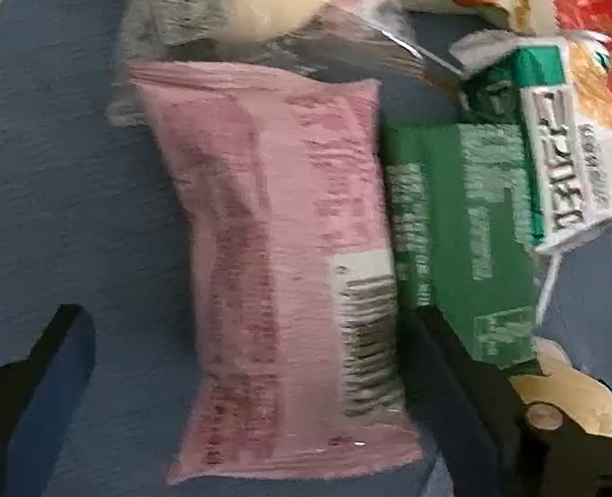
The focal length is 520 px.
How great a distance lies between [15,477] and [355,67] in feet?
0.424

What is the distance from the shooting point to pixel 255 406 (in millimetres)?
103

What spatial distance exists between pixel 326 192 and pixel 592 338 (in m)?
0.133

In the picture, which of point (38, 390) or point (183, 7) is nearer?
point (38, 390)

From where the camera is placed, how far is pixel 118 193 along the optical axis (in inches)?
5.03

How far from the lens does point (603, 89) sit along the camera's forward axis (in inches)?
5.68

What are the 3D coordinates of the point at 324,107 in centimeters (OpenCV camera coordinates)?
(0.4, -3.1, 11.3)

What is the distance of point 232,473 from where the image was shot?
111 mm

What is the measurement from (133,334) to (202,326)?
0.026 metres

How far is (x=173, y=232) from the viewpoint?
0.132 meters

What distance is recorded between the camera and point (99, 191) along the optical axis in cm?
12.6

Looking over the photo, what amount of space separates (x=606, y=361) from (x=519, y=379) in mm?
64

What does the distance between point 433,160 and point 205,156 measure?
2.22 inches

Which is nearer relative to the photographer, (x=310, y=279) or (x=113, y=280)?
(x=310, y=279)

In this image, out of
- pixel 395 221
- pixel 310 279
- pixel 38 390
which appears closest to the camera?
pixel 38 390

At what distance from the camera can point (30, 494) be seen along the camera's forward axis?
2.68 inches

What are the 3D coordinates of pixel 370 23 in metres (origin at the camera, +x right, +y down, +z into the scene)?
(0.020, -0.064, 0.140)

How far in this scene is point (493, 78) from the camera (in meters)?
0.138

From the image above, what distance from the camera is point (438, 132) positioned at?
12.5 centimetres

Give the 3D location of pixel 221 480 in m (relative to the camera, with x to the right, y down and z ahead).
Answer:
(-0.022, 0.066, 0.135)

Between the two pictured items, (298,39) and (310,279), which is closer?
(310,279)

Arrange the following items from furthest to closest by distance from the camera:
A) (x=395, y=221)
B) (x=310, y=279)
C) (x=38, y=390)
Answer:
(x=395, y=221) > (x=310, y=279) > (x=38, y=390)

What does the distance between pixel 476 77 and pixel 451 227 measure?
5.0 centimetres
